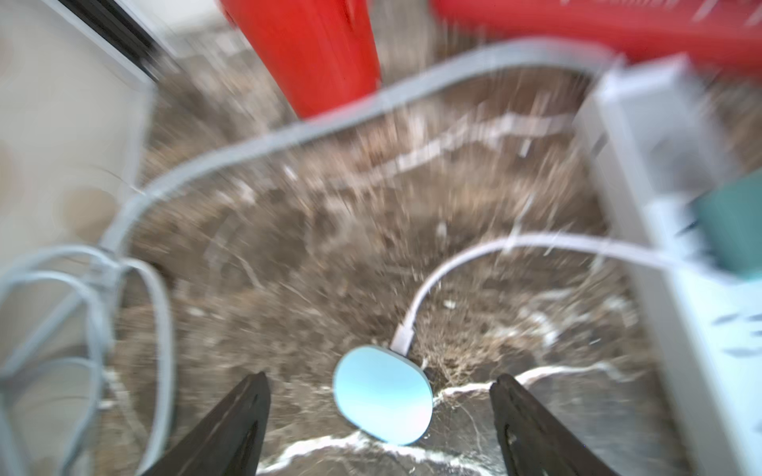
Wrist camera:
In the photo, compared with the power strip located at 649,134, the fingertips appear lower.
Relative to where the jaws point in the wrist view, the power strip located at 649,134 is 0.069 meters up.
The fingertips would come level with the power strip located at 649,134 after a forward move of 0.097 meters.
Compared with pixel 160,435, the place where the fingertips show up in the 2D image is higher.
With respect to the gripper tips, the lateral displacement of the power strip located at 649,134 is 0.154 meters right.
